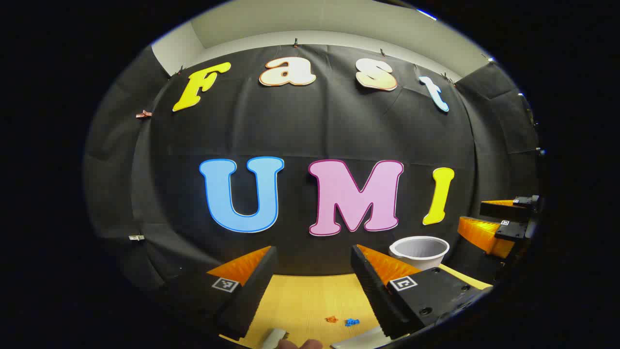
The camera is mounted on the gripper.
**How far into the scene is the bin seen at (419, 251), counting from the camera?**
18.2 inches

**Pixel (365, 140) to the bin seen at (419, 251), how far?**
22.6 inches

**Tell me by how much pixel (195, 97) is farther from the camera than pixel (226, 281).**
16.3 inches

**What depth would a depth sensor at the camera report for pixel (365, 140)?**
20.2 inches

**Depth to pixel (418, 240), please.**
18.5 inches

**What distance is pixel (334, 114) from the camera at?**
20.2 inches

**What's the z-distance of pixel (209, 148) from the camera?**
19.1 inches

